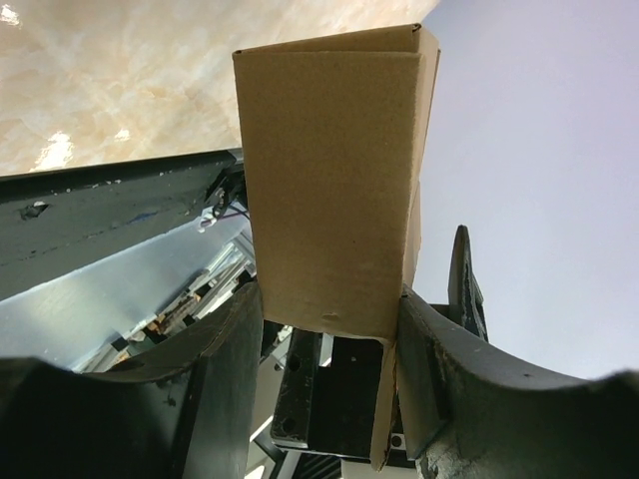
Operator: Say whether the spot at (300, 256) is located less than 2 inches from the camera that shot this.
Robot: Nope.
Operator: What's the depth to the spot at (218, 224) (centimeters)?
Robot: 68.8 centimeters.
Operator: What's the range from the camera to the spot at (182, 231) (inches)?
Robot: 21.5 inches.
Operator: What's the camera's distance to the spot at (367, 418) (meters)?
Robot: 0.224 meters.
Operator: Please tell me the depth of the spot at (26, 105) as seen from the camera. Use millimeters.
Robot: 183 millimeters.
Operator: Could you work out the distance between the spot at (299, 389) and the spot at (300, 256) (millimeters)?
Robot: 124 millimeters.
